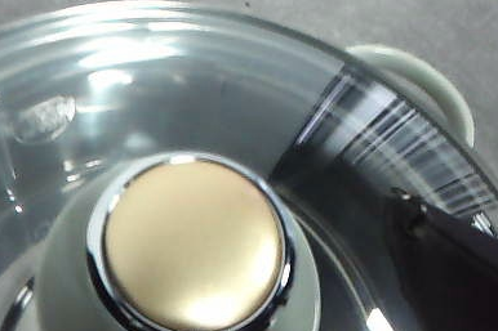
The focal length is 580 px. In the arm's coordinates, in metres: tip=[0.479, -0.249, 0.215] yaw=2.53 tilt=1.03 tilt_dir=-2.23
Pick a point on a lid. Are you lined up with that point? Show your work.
Lid: at (34, 110)
Where the gripper would land if it went straight down: (186, 220)
Offset right in the image ≈ -0.056 m
Offset up in the image ≈ 0.076 m
Image right, in the arm's axes = (cos(yaw), sin(yaw)) = (cos(2.53), sin(2.53)) = (-0.819, 0.574)
Image up, in the arm's axes = (-sin(yaw), cos(yaw)) = (-0.574, -0.819)
Move = offset right * image right + offset up * image up = -0.056 * (-0.819, 0.574) + 0.076 * (-0.574, -0.819) = (0.002, -0.094) m
Target = tip + move = (0.479, -0.249) + (0.002, -0.094) = (0.481, -0.343) m
Length of the move = sqrt(0.002^2 + (-0.094)^2) = 0.094 m
Lined up (within 0.02 m)? 0.094 >= 0.02, so no
